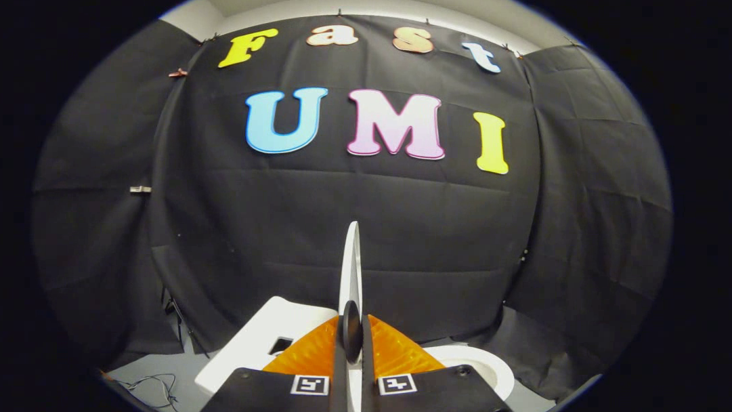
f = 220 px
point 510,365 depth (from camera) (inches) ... 24.9
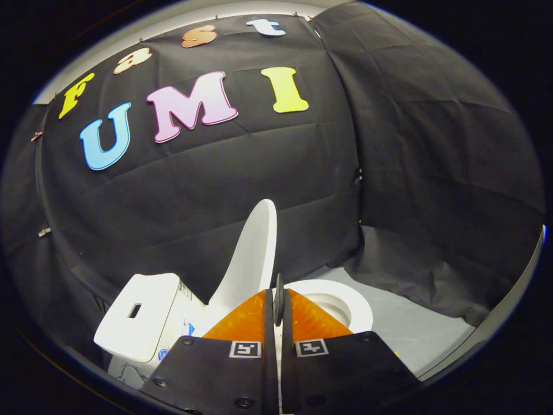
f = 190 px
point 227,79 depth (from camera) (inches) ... 24.1
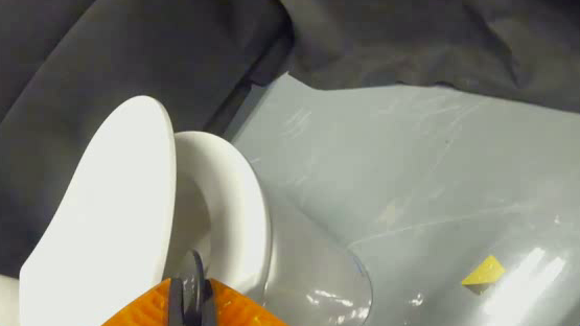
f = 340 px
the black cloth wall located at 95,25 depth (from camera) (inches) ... 21.8
